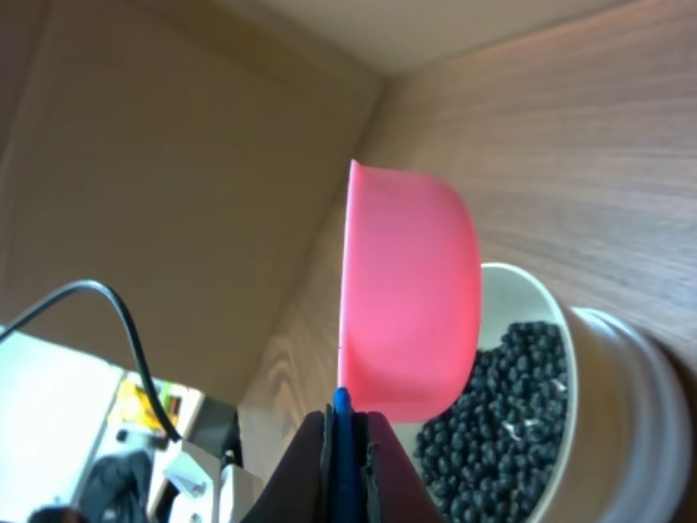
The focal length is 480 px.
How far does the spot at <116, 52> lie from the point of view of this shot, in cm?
84.7
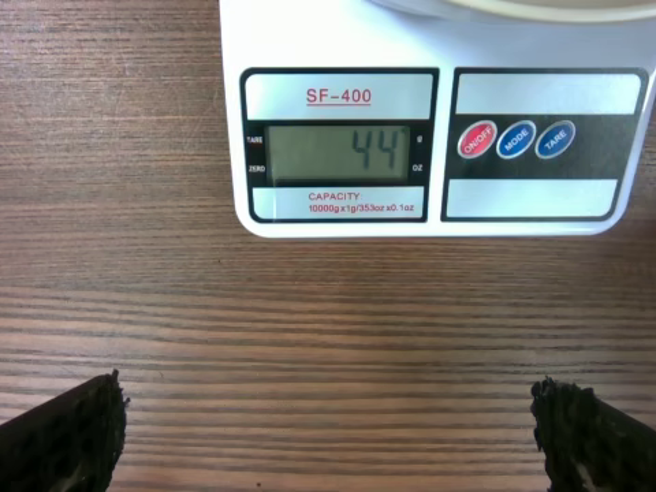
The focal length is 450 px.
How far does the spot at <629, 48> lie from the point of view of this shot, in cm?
14.7
